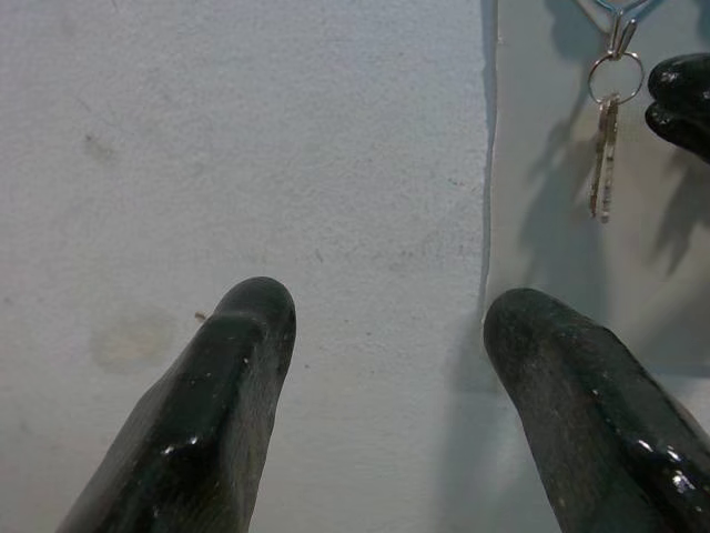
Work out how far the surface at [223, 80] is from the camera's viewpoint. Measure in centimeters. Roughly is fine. 25cm
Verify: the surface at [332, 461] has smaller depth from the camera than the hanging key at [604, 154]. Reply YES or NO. NO
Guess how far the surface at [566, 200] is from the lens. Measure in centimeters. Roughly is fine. 24cm
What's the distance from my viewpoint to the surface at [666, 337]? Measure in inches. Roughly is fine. 10in
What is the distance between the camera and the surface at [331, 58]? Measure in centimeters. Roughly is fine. 23cm
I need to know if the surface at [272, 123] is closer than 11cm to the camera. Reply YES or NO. NO
